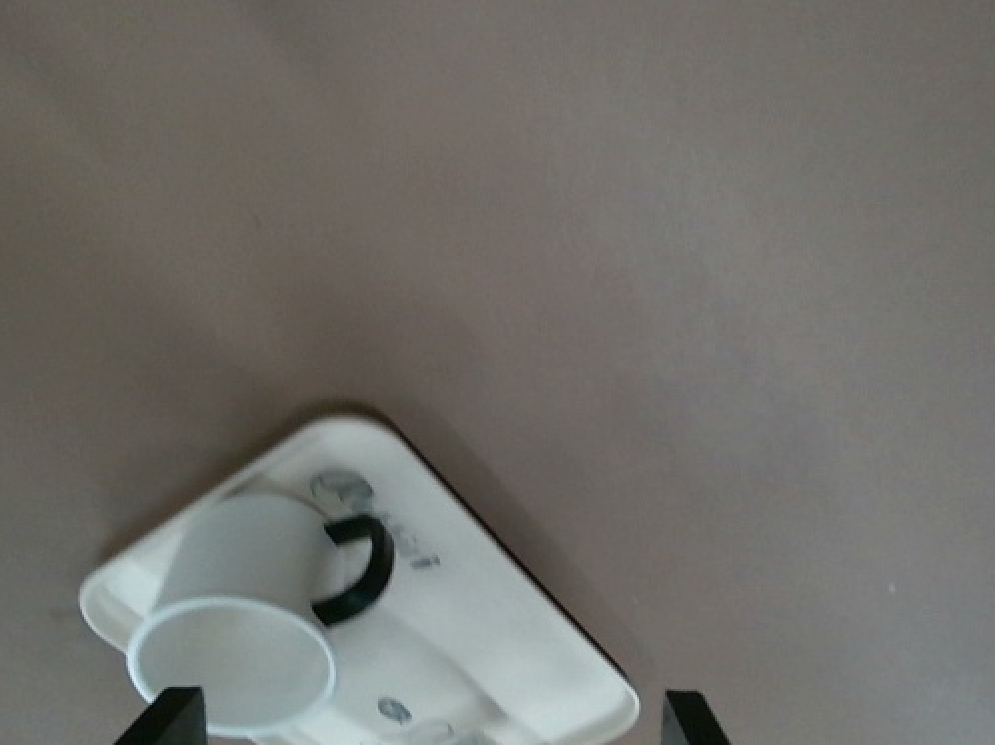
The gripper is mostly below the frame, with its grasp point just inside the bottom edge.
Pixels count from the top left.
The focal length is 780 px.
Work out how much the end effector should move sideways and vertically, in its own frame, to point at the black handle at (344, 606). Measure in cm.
Go 5.4 centimetres left and 3.2 centimetres down.
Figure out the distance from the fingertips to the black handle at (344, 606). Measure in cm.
It measures 20.2 centimetres.
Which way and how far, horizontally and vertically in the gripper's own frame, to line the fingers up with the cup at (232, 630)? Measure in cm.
Move 12.8 centimetres left and 6.6 centimetres down.
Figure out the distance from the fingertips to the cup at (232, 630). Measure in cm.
It measures 29.7 centimetres.
